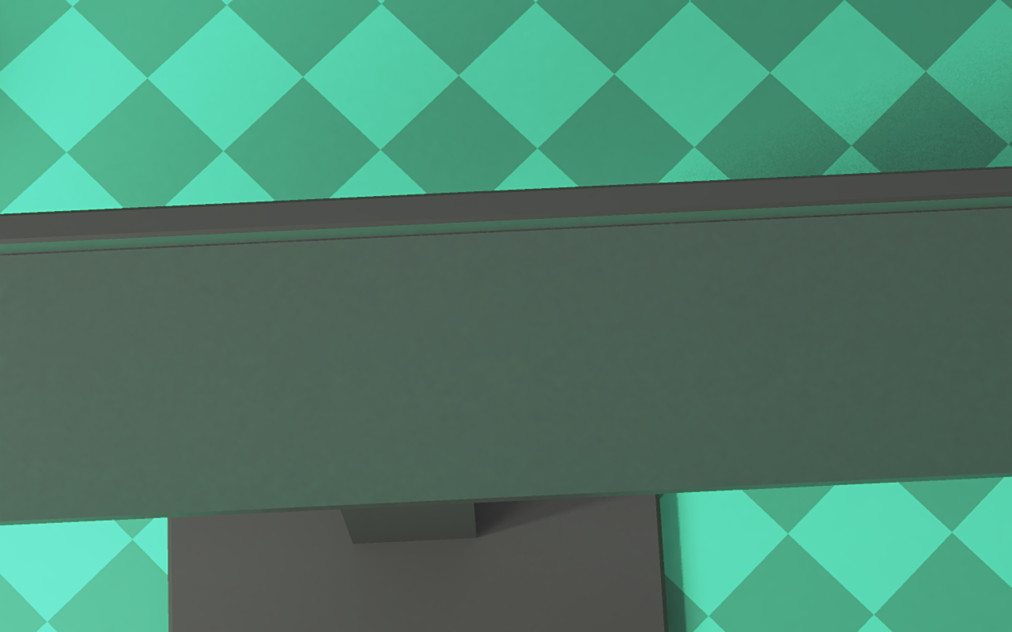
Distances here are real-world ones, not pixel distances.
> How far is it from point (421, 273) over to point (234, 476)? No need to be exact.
The 3D distance between point (421, 273) and point (234, 476) comes to 0.26 metres.
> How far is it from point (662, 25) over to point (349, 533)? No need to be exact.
The 3D distance between point (662, 25) and point (349, 533) comes to 0.29 metres.
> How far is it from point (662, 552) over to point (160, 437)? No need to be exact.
The 3D distance between point (662, 552) and point (160, 437) comes to 0.33 metres.
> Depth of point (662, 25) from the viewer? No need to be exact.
The depth of point (662, 25) is 1.17 metres.
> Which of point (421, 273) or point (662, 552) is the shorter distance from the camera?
Between point (421, 273) and point (662, 552), the one that comes first in depth is point (421, 273).
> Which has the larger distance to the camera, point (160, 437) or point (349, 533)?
Comparing point (160, 437) with point (349, 533), the object at greater depth is point (349, 533).
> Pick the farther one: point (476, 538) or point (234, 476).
Seen from the camera, of point (476, 538) and point (234, 476) the further one is point (476, 538).
